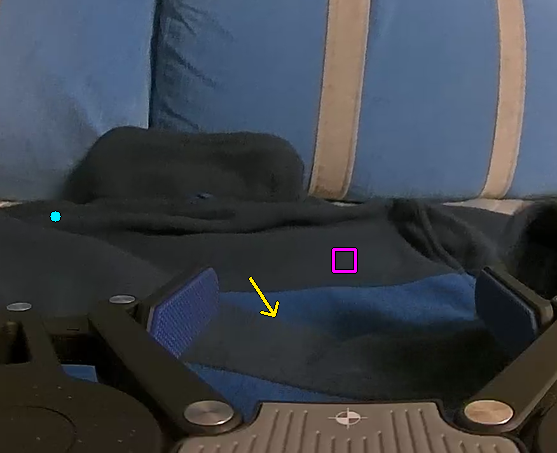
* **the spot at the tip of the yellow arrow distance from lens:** 317 millimeters
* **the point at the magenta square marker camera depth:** 372 millimeters
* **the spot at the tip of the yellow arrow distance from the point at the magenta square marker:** 85 millimeters
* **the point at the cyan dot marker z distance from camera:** 315 millimeters
